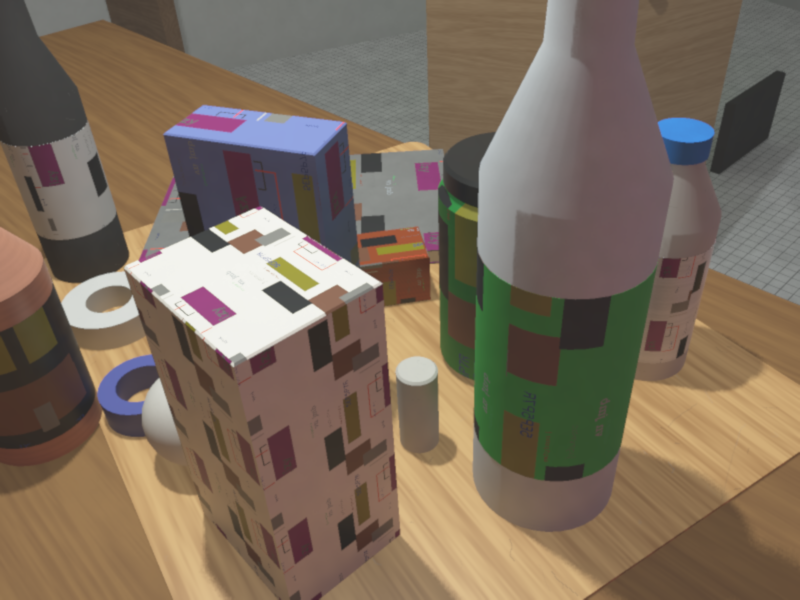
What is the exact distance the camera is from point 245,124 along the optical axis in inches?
15.08

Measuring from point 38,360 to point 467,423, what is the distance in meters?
0.241

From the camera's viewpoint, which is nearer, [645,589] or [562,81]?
[562,81]

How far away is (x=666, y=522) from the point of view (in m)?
0.386

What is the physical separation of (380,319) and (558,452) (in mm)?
114

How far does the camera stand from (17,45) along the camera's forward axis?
484 millimetres

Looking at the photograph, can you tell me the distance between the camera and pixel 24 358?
0.396 meters

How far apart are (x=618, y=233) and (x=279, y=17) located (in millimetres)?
2985

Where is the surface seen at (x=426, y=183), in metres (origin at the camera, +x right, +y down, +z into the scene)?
(0.023, -0.101, 0.654)

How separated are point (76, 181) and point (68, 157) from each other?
0.019m

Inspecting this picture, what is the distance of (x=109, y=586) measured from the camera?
37.3 cm

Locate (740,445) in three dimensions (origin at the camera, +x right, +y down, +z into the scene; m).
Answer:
(0.192, 0.082, 0.424)

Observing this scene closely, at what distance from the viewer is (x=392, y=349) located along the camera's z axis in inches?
19.76

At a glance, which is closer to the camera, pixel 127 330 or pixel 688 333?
pixel 688 333

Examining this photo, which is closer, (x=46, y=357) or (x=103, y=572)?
(x=103, y=572)

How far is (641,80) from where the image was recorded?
26.9 centimetres

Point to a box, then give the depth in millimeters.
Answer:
[277, 396], 276 millimeters

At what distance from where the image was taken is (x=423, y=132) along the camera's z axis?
2.470m
